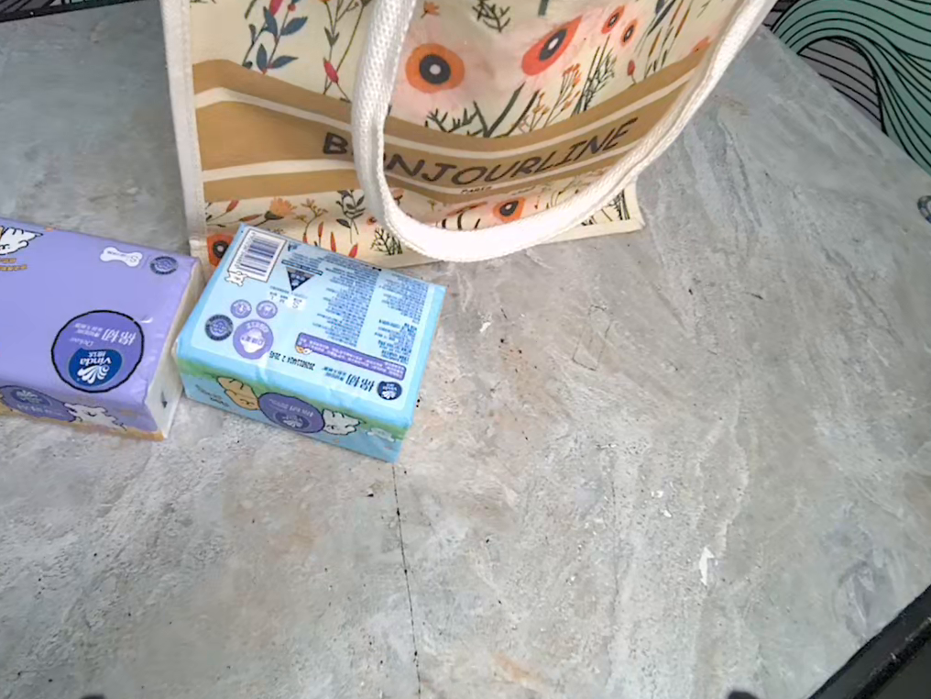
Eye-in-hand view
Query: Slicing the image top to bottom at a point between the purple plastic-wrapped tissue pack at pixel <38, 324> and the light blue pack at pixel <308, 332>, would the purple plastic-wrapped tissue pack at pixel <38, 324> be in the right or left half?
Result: Left.
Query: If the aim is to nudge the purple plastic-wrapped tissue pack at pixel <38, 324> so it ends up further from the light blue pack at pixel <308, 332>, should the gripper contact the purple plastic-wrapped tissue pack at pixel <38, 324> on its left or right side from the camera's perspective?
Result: Right.
